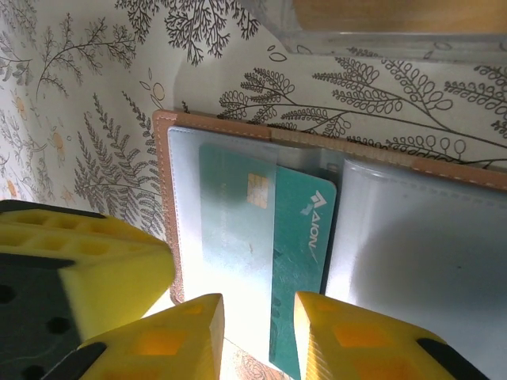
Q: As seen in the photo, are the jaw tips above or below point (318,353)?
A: Above.
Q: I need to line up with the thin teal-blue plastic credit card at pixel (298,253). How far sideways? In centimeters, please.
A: Right by 1.3 cm.
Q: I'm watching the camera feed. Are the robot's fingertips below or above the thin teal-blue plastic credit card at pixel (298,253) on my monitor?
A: Below.
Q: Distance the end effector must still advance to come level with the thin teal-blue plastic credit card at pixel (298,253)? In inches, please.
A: 0.5 in.
